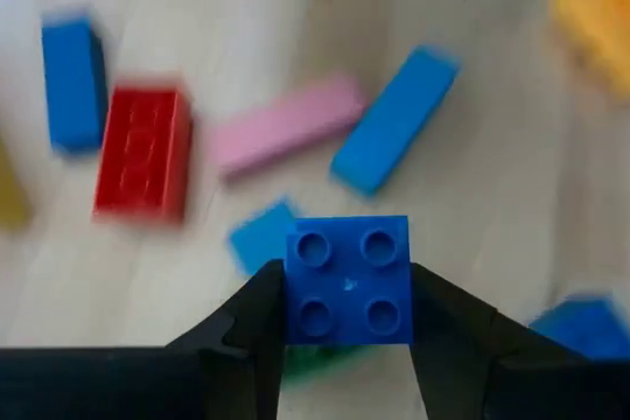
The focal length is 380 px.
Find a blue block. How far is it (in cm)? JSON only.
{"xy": [348, 289], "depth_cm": 9.3}
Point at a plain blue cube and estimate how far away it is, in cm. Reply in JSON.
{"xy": [70, 42], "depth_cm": 18.8}
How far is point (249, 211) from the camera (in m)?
0.181
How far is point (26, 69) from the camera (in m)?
0.201
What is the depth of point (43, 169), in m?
0.187
